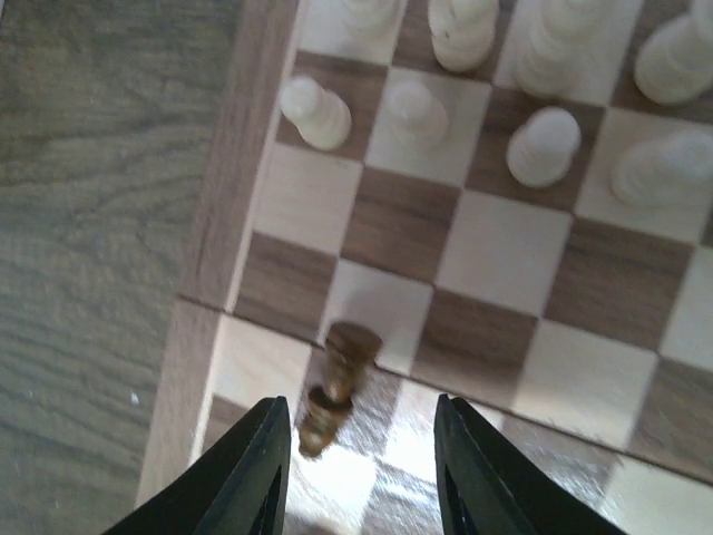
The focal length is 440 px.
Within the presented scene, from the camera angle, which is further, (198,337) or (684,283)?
(198,337)

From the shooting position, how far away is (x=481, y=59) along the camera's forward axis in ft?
0.40

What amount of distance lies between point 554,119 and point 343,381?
0.09 metres

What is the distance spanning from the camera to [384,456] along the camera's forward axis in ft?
0.44

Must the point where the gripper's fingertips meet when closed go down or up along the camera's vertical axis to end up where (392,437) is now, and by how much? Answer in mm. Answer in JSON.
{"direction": "down", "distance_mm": 18}

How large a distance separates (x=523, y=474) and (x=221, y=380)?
11.3 centimetres

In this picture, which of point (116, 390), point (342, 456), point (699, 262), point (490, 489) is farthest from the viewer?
point (116, 390)

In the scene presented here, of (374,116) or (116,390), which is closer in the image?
(374,116)

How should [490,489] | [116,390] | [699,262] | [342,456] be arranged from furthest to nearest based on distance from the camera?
[116,390] → [342,456] → [699,262] → [490,489]

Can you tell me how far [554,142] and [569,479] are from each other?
93 mm

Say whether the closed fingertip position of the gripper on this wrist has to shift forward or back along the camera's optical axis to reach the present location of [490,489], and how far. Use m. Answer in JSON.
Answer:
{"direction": "back", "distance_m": 0.034}

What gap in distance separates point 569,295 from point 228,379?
111 millimetres

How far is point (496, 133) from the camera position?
0.12 metres

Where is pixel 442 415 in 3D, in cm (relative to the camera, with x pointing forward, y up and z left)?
(9.2, -3.1, -1.9)

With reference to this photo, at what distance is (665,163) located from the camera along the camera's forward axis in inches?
3.55

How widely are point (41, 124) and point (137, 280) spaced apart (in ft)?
0.29

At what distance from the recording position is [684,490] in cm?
11.4

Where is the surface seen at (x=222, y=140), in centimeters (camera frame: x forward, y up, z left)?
(14.5, 4.2, 4.4)

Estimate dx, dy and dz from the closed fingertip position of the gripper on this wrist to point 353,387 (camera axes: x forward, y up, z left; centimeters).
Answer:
(3.8, -0.2, 0.2)

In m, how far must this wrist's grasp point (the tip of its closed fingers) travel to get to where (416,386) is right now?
0.04

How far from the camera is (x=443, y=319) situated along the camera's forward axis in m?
0.13

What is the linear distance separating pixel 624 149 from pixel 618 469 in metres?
0.09

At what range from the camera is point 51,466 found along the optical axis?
0.677 ft

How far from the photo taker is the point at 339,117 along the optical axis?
4.92 inches

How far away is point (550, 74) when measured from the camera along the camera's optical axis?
10.8 centimetres

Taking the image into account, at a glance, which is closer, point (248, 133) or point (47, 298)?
point (248, 133)

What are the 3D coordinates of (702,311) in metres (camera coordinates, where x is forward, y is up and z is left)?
(0.111, -0.011, -0.090)
